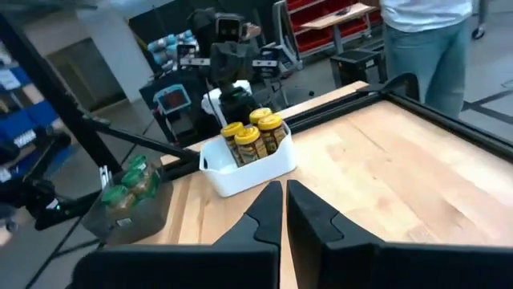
From the viewpoint of this photo, the jar at <248, 140> is 0.491m away.
The jar at <248, 140> has a width of 0.047m.
The white tray at <232, 179> sits 0.518m from the camera.
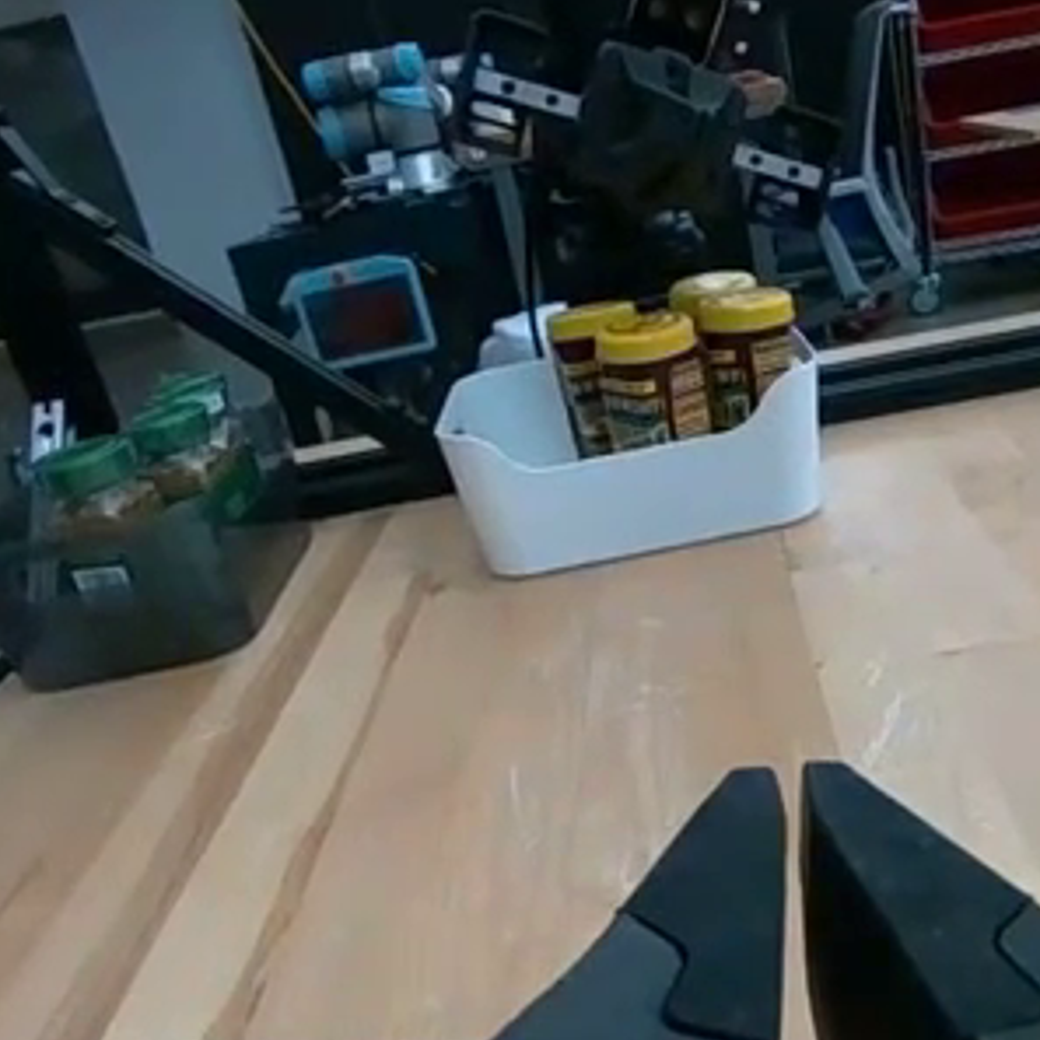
From the viewpoint of this photo, the jar at <653, 355> is 0.546m away.
The white tray at <562, 509> sits 0.570m from the camera.
